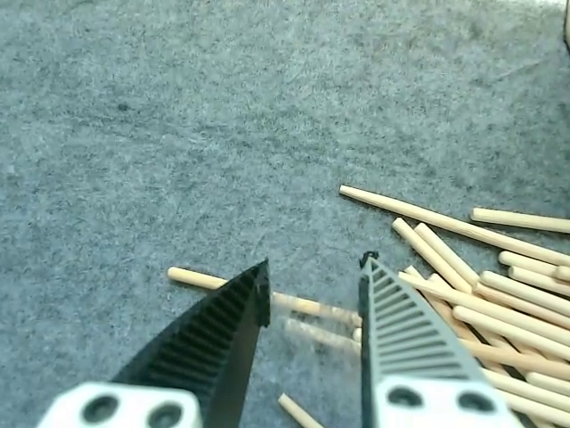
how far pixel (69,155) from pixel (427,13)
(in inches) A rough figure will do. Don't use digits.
seven inches
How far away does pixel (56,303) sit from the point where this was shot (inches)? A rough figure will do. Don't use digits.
seven inches
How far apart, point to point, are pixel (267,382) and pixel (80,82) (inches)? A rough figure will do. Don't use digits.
seven inches
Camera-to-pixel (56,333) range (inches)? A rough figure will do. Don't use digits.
seven inches
